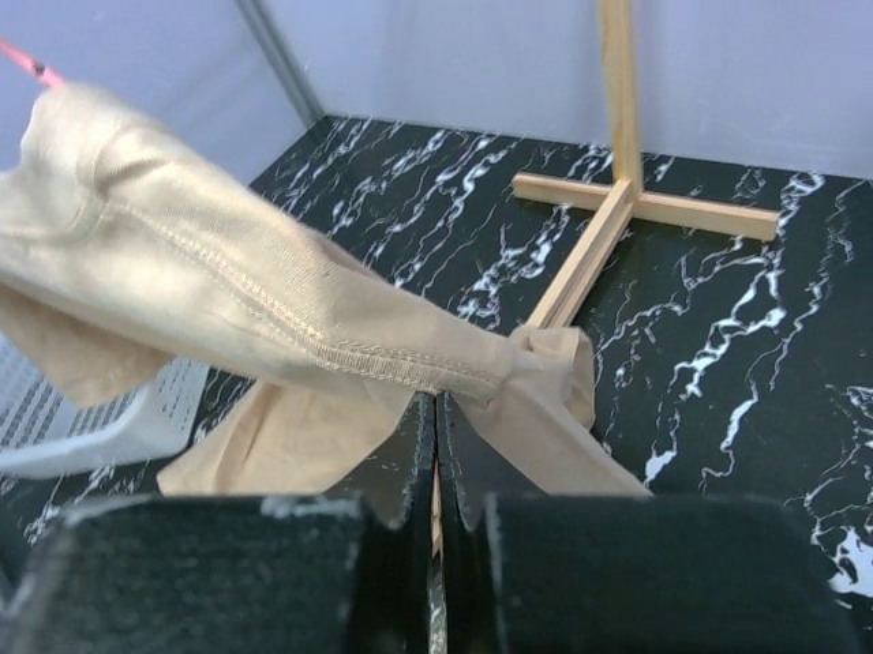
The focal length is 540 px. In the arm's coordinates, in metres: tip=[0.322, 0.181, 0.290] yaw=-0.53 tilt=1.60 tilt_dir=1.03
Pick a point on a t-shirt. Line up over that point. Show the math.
T-shirt: pixel (205, 300)
Going straight down, the gripper lands at: (565, 628)
Error right in the picture ≈ -0.069 m
Error up in the picture ≈ 0.036 m
Picture right, in the arm's axes = (cos(yaw), sin(yaw)) = (cos(-0.53), sin(-0.53)) = (0.863, -0.506)
Picture up, in the arm's axes = (-sin(yaw), cos(yaw)) = (0.506, 0.863)
Move = error right · picture right + error up · picture up = -0.069 · (0.863, -0.506) + 0.036 · (0.506, 0.863) = (-0.041, 0.066) m
Target = tip + move = (0.322, 0.181) + (-0.041, 0.066) = (0.281, 0.247) m
Distance to move = √((-0.041)² + 0.066²) = 0.078 m
Lined up before moving (within 0.02 m)? 0.078 ≥ 0.02, so no
